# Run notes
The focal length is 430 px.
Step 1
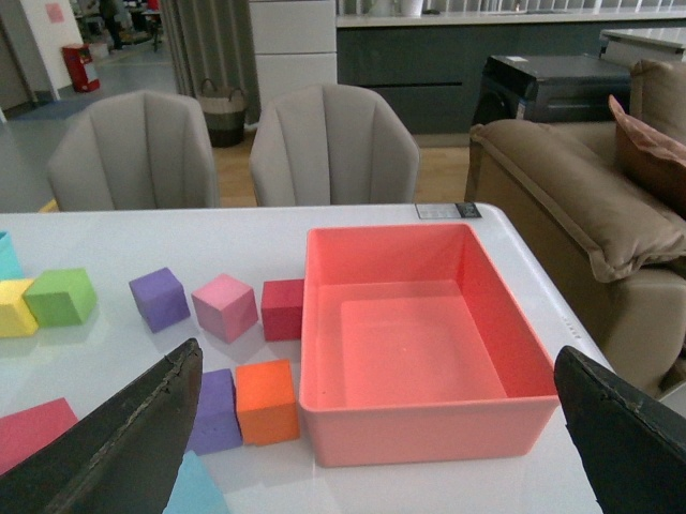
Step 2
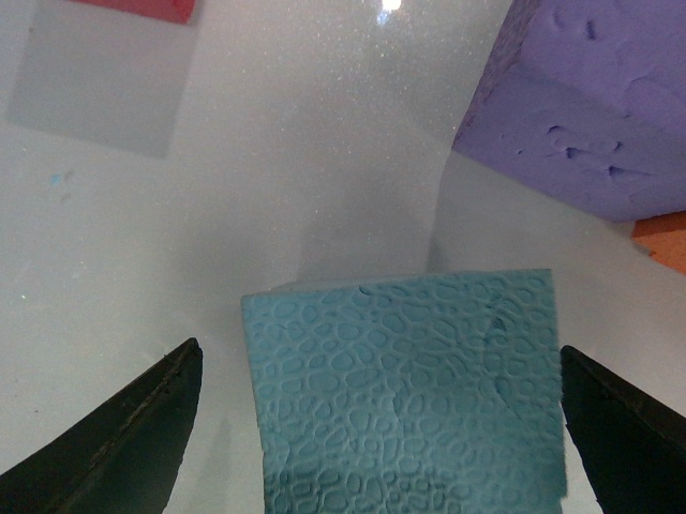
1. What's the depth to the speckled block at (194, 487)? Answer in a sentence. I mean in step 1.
The camera sees the speckled block at (194, 487) at a depth of 13.9 inches.
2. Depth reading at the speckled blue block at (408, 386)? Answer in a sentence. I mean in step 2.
The estimated depth of the speckled blue block at (408, 386) from the camera is 3.2 inches.
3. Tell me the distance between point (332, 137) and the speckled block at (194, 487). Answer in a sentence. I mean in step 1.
Measured point to point, point (332, 137) and the speckled block at (194, 487) are 40.3 inches apart.
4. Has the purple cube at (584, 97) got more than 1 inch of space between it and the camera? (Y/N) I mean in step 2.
Y.
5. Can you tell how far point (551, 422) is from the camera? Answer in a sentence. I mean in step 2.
Judging by eye, point (551, 422) is 3.1 inches from the camera.
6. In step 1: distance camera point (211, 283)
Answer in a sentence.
The depth at point (211, 283) is 23.0 inches.
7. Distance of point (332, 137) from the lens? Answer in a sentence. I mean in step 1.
The camera is separated from point (332, 137) by 47.8 inches.
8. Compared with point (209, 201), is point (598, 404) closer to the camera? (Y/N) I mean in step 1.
Y.
